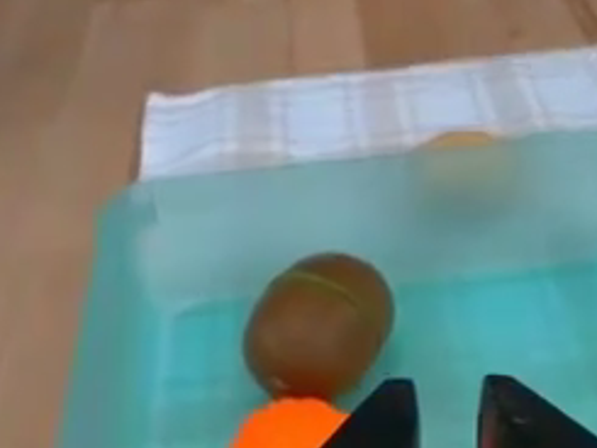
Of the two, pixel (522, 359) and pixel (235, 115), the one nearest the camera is pixel (522, 359).
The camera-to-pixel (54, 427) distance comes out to thirty-three centimetres.
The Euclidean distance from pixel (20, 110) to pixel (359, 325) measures thirty-one centimetres.
